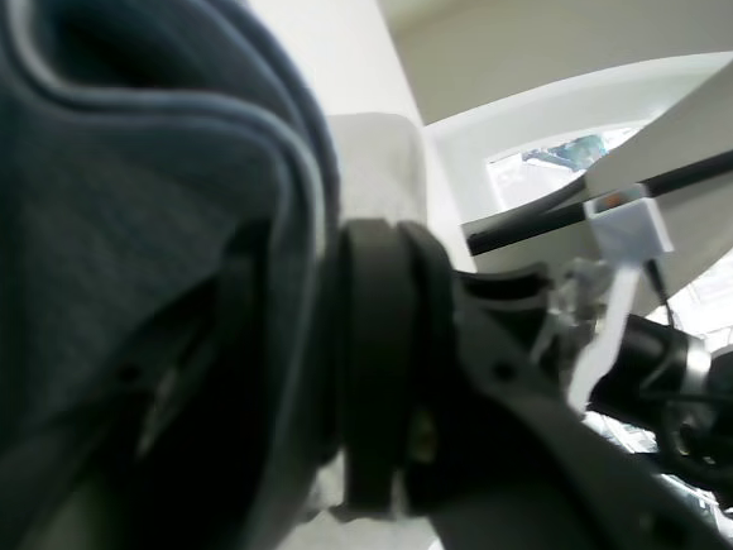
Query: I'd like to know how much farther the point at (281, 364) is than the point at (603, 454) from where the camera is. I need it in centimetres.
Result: ~2.1 cm
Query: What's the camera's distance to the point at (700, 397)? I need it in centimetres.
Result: ~35.0 cm
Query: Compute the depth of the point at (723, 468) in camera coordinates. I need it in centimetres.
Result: ~34.7 cm
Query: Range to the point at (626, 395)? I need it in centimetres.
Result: ~35.8 cm
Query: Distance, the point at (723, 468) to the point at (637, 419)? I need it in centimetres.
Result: ~4.5 cm
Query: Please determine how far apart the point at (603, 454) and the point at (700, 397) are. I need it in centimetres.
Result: ~31.4 cm
